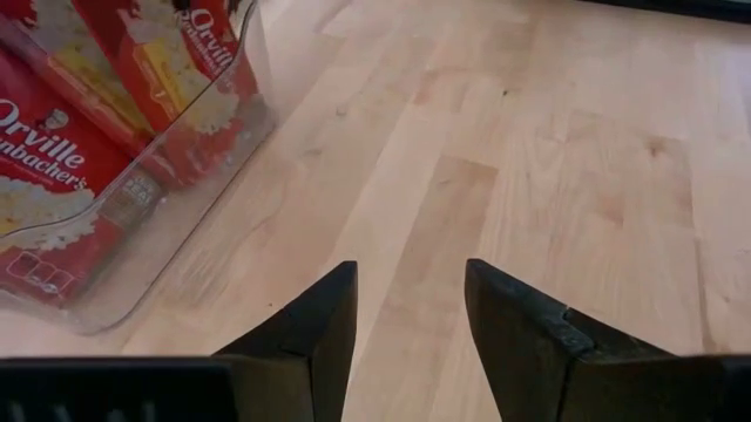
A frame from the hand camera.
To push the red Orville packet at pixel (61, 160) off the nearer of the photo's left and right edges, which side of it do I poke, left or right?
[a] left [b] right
[b]
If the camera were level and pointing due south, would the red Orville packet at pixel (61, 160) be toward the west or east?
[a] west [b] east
[b]
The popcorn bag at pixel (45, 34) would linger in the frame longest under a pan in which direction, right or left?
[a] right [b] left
[b]
